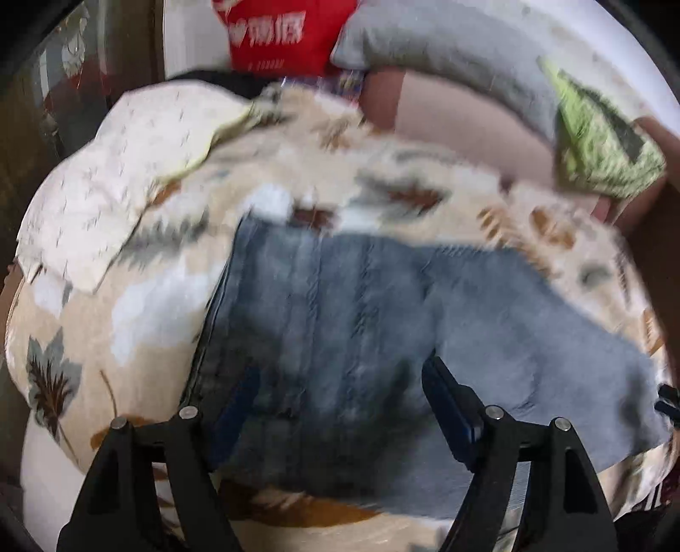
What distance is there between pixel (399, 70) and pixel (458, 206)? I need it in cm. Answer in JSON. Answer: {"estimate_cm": 40.6}
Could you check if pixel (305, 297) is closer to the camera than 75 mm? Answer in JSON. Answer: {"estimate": false}
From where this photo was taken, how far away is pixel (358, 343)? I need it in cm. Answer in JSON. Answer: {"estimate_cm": 15.0}
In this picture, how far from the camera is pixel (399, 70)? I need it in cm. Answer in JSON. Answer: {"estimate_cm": 42.9}
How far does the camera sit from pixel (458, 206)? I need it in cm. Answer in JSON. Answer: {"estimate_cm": 32.3}
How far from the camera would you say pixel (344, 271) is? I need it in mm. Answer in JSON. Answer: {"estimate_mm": 176}
